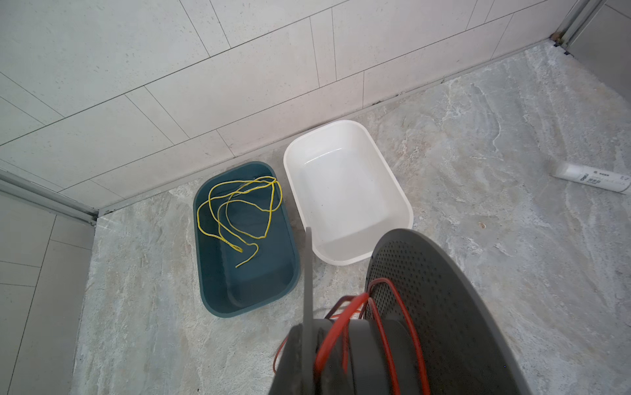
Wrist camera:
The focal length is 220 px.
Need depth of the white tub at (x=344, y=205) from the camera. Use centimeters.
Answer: Somewhere near 42.1 centimeters.
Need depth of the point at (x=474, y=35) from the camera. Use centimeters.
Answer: Somewhere near 45.4 centimeters.
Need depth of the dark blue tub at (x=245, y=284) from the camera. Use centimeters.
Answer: Somewhere near 39.6 centimeters.
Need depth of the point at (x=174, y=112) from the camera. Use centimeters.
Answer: Somewhere near 42.1 centimeters.
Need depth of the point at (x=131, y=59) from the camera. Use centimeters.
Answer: Somewhere near 33.6 centimeters.
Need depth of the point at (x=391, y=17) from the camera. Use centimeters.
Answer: Somewhere near 38.7 centimeters.
